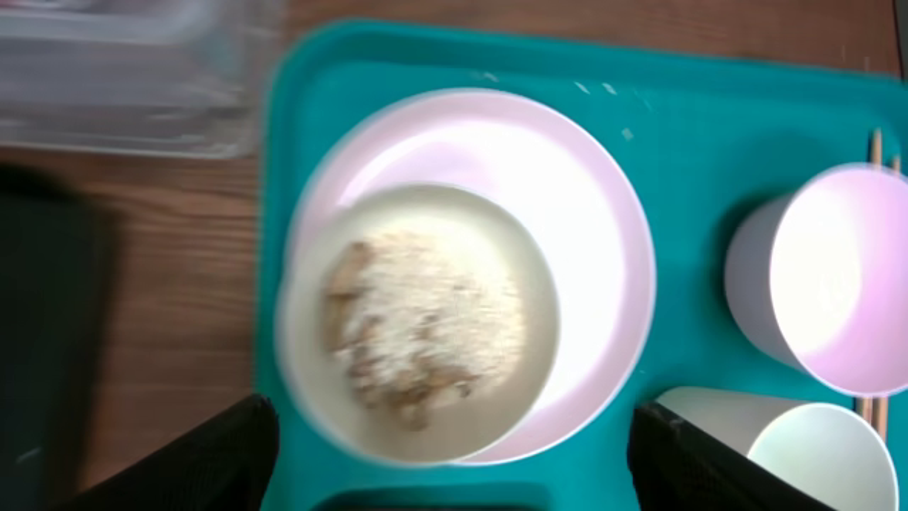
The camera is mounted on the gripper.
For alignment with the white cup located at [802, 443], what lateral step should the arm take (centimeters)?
15.3 cm right
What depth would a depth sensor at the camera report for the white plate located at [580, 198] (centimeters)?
about 25.1 cm
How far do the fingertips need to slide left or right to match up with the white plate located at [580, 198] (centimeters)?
6.9 cm right
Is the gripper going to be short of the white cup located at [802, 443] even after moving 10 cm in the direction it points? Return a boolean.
false
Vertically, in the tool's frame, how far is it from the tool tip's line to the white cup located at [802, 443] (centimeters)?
8.9 cm down
